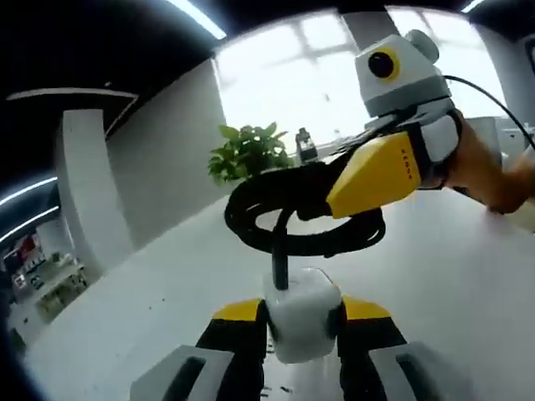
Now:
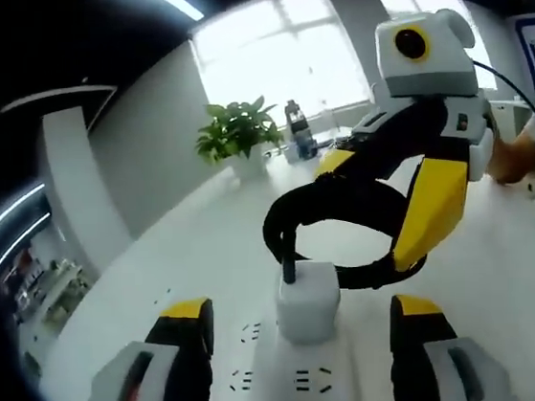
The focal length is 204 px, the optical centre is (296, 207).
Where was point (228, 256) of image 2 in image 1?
[224, 274]
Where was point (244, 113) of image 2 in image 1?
[256, 137]
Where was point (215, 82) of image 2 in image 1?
[234, 103]
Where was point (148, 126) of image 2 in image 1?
[165, 139]
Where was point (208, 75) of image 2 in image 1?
[227, 95]
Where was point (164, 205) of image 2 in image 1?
[173, 218]
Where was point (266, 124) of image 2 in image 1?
[277, 150]
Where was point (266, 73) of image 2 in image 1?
[283, 98]
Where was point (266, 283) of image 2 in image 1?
hidden
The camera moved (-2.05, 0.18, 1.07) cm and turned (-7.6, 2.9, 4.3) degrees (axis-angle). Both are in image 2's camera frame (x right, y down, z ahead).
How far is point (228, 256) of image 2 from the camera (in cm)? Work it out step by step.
Match in image 1: (224, 274)
Lens distortion: too large to triangulate
Depth by eye ≈ 32.8 cm
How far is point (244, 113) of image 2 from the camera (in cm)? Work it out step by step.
Match in image 1: (256, 137)
Lens distortion: too large to triangulate
Depth by eye ≈ 75.5 cm
